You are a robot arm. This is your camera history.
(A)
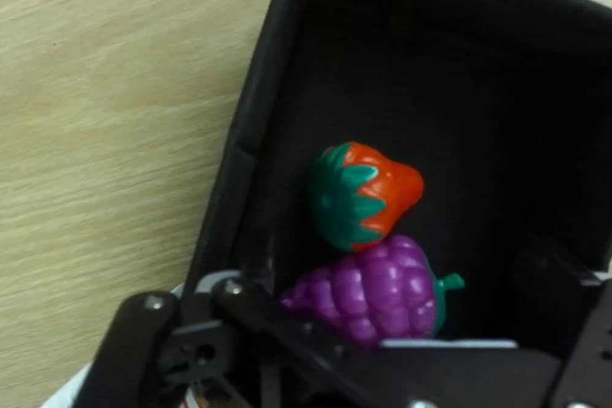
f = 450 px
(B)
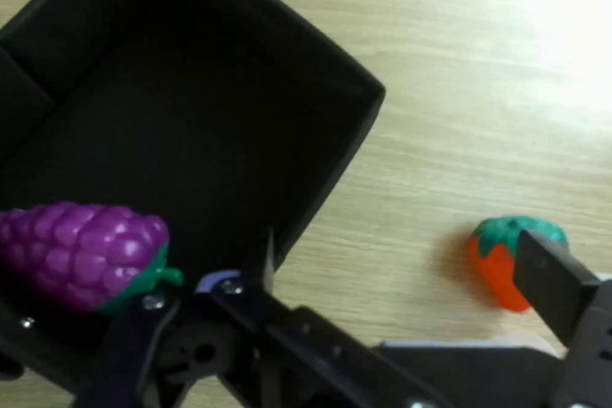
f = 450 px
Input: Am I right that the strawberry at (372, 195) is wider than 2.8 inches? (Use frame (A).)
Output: no
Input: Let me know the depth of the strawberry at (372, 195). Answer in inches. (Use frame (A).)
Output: Close to 6.5 inches.
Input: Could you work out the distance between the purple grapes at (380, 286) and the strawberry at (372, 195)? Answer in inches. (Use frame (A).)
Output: About 1.3 inches, straight-line.
